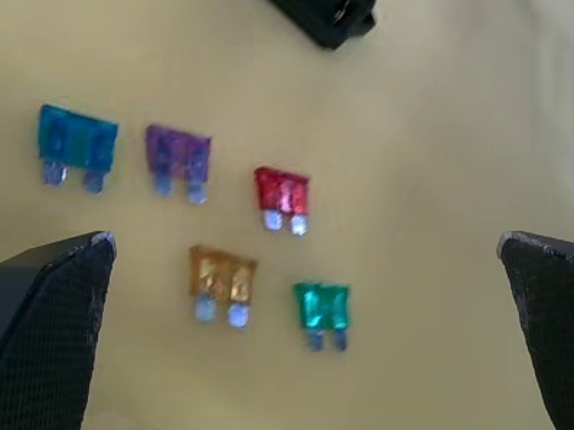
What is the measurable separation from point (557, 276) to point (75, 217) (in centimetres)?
9.6

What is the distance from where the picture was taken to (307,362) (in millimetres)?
151

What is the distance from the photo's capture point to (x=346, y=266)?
17.5 cm

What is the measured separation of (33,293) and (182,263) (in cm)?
7.1

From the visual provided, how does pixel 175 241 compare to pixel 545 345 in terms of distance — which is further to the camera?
pixel 175 241

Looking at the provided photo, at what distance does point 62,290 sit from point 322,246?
105 mm

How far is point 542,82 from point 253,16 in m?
0.23

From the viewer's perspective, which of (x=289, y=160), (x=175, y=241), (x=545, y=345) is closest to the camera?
(x=545, y=345)

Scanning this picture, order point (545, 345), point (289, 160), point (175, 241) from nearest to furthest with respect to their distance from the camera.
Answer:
point (545, 345), point (175, 241), point (289, 160)

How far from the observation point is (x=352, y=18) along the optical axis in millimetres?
211

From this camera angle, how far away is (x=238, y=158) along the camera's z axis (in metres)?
0.16

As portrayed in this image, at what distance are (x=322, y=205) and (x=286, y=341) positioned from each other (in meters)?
0.05

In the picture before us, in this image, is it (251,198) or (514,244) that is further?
(251,198)

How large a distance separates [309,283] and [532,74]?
25.3 centimetres

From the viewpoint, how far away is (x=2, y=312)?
6.5cm

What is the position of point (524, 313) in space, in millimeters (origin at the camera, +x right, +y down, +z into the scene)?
(40, 17, 98)

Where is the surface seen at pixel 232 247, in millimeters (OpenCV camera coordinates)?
(-14, 8, 151)

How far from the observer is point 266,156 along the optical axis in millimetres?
171

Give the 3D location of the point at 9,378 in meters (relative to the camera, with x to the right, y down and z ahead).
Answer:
(-0.031, 0.018, 0.061)

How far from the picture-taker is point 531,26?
382 mm

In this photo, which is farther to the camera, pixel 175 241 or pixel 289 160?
pixel 289 160

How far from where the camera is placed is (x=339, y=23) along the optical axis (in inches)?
8.31

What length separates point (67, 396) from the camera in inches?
3.04
